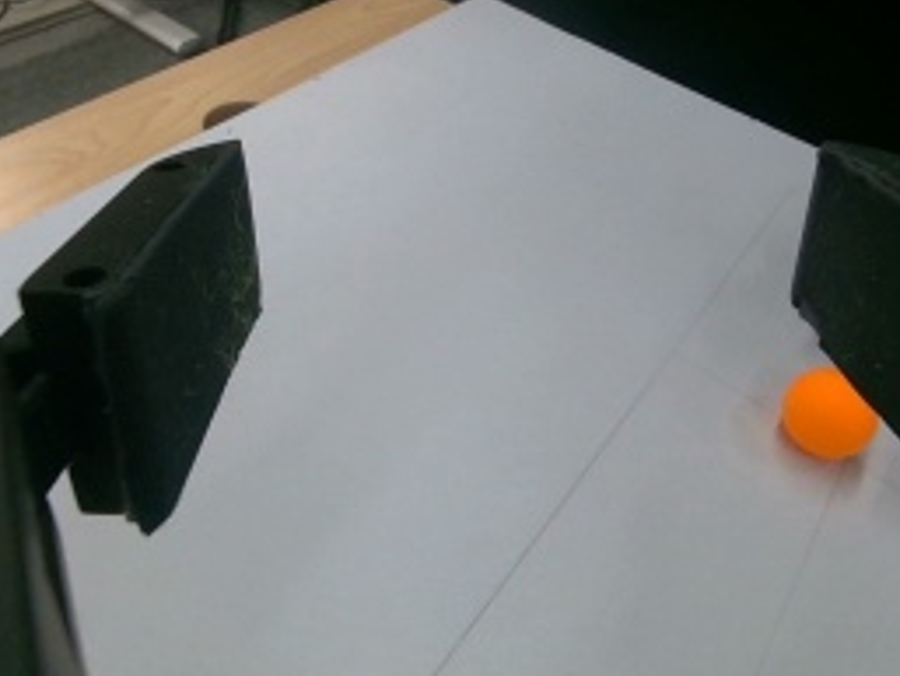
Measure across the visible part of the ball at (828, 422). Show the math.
Physical size ≈ 4.0 cm
Edges: (791, 385), (860, 454)
Size in the image = √((860 - 791)² + (454 - 385)²) = 98 px
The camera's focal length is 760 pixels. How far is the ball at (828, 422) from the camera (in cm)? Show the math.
Depth = focal length × physical size / size in the image = 760 × 4.0 / 98 = 31.0 cm
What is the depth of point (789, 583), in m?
0.304
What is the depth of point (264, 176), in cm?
43.9
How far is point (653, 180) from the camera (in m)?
0.491
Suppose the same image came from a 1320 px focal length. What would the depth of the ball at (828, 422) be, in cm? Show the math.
Depth = focal length × physical size / size in the image = 1320 × 4.0 / 98 = 53.9 cm
